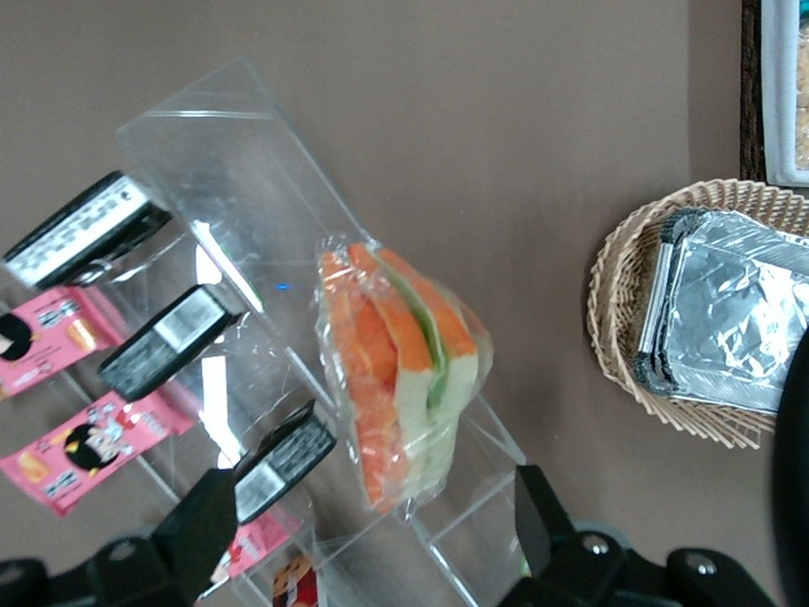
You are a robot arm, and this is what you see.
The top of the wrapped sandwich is 25.9 centimeters above the work surface.
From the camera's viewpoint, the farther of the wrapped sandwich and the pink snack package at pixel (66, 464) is the pink snack package.
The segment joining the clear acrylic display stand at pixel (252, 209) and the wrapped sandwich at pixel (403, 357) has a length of 13.8 centimeters.
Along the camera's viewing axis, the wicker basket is 40.3 centimeters out.
